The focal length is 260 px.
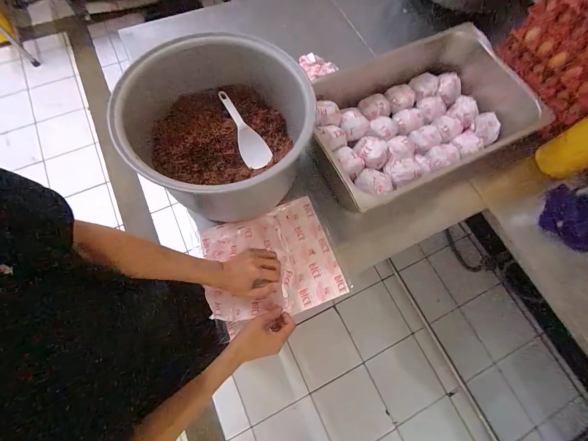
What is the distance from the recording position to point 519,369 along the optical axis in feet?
4.274

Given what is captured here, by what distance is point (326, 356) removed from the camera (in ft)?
4.282

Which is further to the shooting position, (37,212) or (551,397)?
(551,397)

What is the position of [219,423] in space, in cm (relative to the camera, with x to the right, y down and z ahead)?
(-34.2, 93.1, 120.8)

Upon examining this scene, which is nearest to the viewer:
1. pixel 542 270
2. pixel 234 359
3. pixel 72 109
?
pixel 234 359

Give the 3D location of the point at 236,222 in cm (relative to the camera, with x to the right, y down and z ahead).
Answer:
(-13.6, 0.4, 62.6)

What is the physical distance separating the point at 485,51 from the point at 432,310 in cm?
128.1

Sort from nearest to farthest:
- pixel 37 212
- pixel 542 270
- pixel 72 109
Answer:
1. pixel 37 212
2. pixel 542 270
3. pixel 72 109

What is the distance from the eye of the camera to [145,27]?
868 millimetres

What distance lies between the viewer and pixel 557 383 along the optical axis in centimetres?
120.5

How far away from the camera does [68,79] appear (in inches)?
73.25

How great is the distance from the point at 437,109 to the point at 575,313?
62.8 centimetres

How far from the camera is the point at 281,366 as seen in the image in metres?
1.347

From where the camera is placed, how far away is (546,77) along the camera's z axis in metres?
0.690

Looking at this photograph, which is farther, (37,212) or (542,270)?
(542,270)

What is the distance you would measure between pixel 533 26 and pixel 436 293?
1.272 metres

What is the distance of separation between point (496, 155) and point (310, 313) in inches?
40.98

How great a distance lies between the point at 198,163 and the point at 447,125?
64.8 centimetres

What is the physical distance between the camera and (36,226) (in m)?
0.344

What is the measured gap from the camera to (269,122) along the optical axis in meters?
0.642

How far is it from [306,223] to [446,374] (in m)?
1.208

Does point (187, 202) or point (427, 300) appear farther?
point (427, 300)

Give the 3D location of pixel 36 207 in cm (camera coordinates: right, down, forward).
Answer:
(-32.6, -1.7, 33.4)
